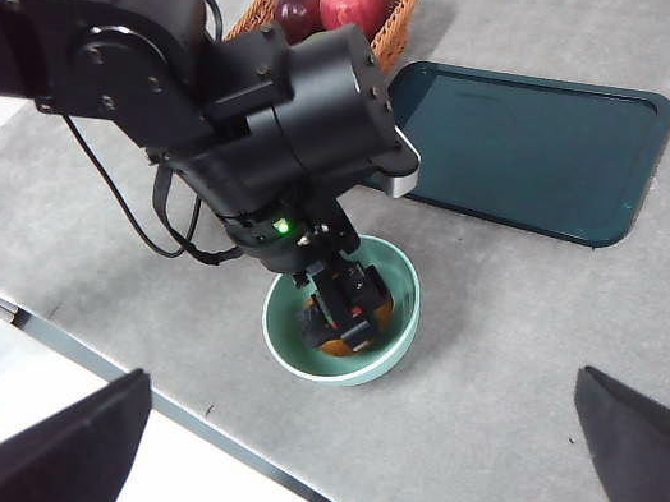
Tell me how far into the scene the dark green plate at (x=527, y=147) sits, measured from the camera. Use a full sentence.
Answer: The dark green plate at (x=527, y=147) lies at roughly 50.6 centimetres from the camera.
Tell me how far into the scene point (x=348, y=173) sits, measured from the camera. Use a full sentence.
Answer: Point (x=348, y=173) lies at roughly 31.4 centimetres from the camera.
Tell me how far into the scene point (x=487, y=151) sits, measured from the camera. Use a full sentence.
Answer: Point (x=487, y=151) lies at roughly 51.7 centimetres from the camera.
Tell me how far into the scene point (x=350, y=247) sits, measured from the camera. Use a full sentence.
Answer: Point (x=350, y=247) lies at roughly 39.0 centimetres from the camera.
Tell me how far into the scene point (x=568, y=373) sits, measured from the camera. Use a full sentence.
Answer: Point (x=568, y=373) lies at roughly 39.5 centimetres from the camera.
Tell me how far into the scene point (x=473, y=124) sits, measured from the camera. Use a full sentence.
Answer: Point (x=473, y=124) lies at roughly 54.1 centimetres from the camera.
